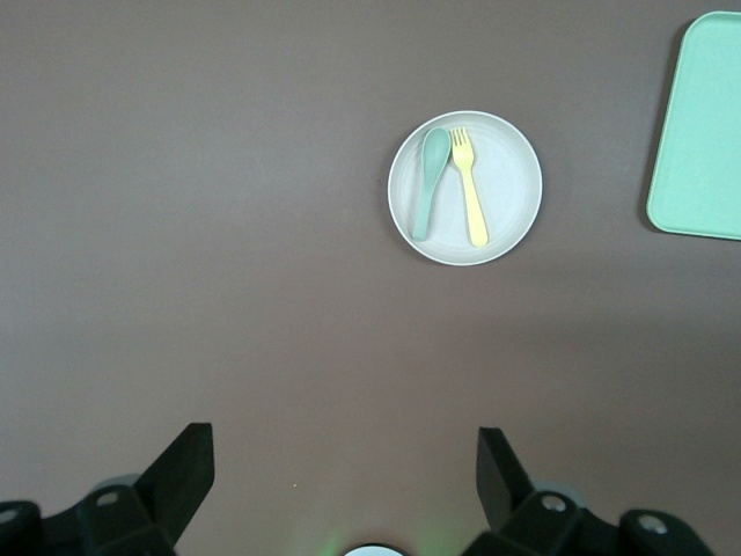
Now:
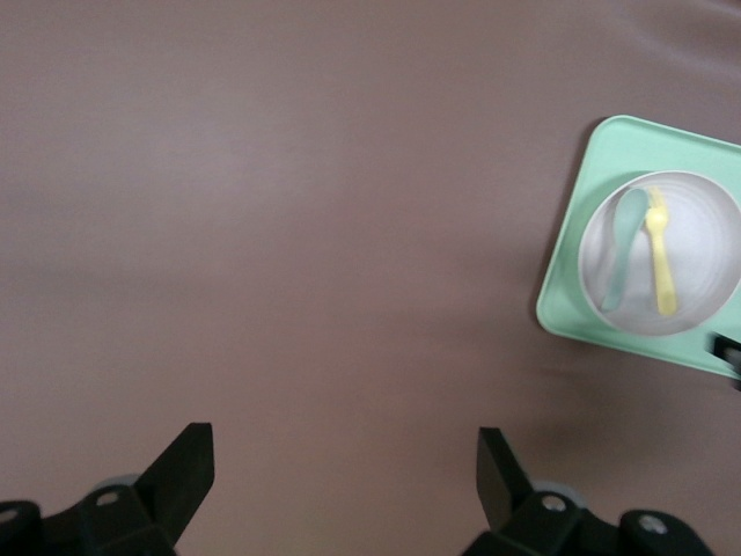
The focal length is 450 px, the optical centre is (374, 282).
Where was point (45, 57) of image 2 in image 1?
[192, 55]
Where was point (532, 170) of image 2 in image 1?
[626, 82]
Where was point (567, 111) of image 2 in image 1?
[656, 20]
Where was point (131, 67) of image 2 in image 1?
[261, 50]
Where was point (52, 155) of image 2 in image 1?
[202, 136]
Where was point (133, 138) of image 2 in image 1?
[267, 110]
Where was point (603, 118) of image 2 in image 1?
[693, 19]
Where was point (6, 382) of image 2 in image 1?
[179, 338]
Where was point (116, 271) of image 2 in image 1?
[262, 229]
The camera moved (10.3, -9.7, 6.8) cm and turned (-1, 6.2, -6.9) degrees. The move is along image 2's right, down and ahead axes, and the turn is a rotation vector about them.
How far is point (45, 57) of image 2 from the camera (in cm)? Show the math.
Same point in image 1: (192, 55)
Lens distortion: small
Without the rotation = (192, 55) rotated by (1, -6.2, 6.9) degrees = (162, 9)
Shift in x = 162 - 45 = 117 px
Pixels from centre = 162 - 374 = -212 px
Depth = (focal length * move right - pixels from centre * move ahead) / shift = (450 * 10.3 - (-212) * 6.8) / 117 = (4635 - (-1441.6)) / 117 = 6076.6 / 117 = 51.9 cm
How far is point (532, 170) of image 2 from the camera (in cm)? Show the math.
Same point in image 1: (626, 82)
Lens distortion: small
Without the rotation = (626, 82) rotated by (1, -6.2, 6.9) degrees = (588, 111)
Shift in y = 111 - 170 = -59 px
Pixels from centre = 111 - 282 = -171 px
Depth = (focal length * move down - pixels from centre * move ahead) / shift = (450 * (-9.7) - (-171) * 6.8) / (-59) = (-4365 - (-1162.8)) / (-59) = -3202.2 / (-59) = 54.3 cm
